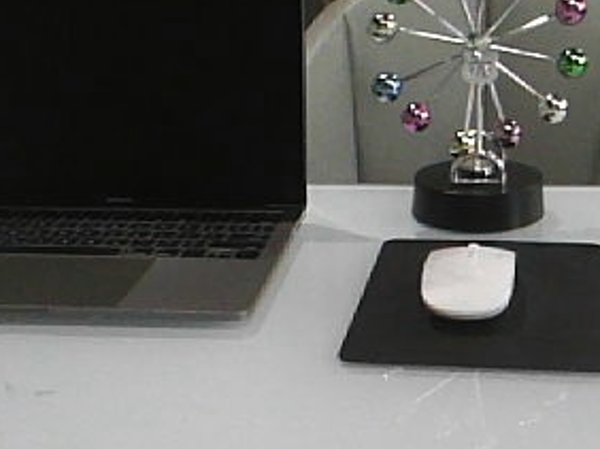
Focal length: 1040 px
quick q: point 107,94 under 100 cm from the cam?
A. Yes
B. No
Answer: A. Yes
